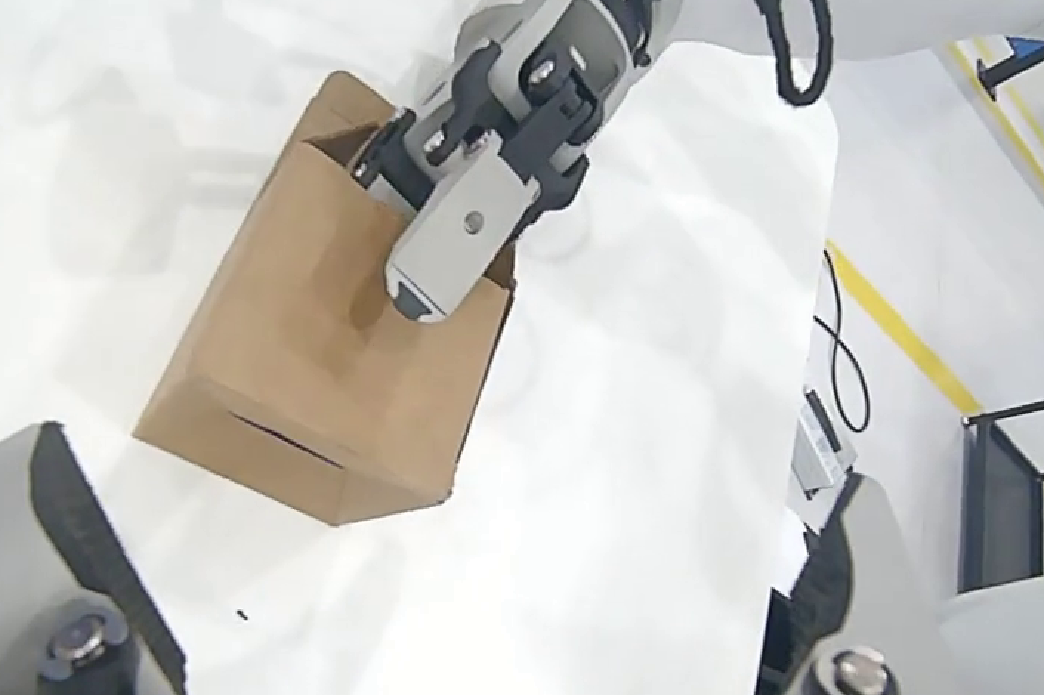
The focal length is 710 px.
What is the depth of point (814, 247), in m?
0.562
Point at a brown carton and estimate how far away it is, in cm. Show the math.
Position in the image: (297, 385)
Endpoints: (230, 249), (482, 379)
Span in pixels = √((482 − 230)² + (379 − 249)²) = 284 px
True span ≈ 8.7 cm
Depth = focal length × true span ÷ span in pixels = 710 × 8.7 ÷ 284 = 21.7 cm
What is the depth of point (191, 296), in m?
0.259
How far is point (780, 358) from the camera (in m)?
0.497
